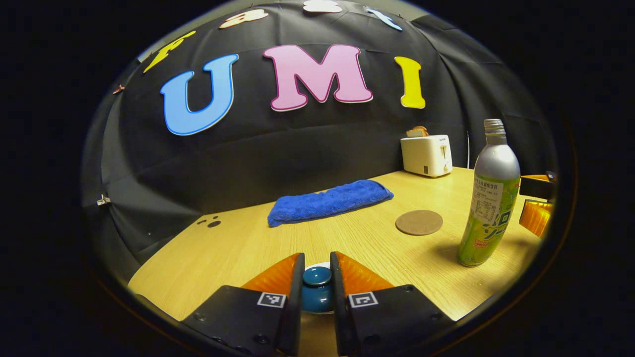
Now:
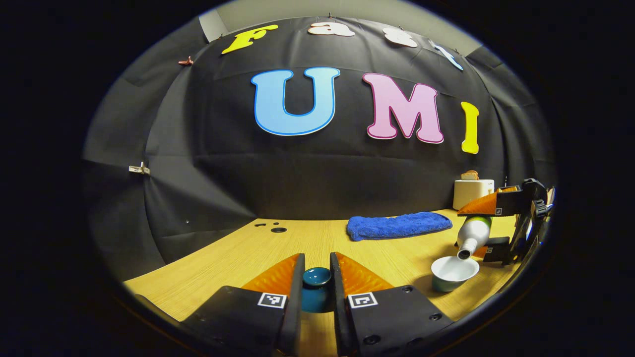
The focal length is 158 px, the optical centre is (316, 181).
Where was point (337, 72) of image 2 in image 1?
[236, 57]
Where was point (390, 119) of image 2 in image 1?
[297, 87]
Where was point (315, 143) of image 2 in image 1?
[221, 132]
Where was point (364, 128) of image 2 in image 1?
[268, 103]
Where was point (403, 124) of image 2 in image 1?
[315, 88]
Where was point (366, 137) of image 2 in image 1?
[272, 112]
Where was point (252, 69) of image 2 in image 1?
[162, 80]
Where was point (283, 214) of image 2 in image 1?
[221, 206]
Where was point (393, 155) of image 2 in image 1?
[309, 124]
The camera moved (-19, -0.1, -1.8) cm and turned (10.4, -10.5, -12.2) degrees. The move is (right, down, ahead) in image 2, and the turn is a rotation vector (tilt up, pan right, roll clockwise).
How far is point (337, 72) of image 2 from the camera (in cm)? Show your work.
Same point in image 1: (236, 57)
Lens distortion: too large to triangulate
Estimated depth ≈ 47.1 cm
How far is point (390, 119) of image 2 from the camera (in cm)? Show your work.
Same point in image 1: (297, 87)
Lens distortion: too large to triangulate
Estimated depth ≈ 51.4 cm
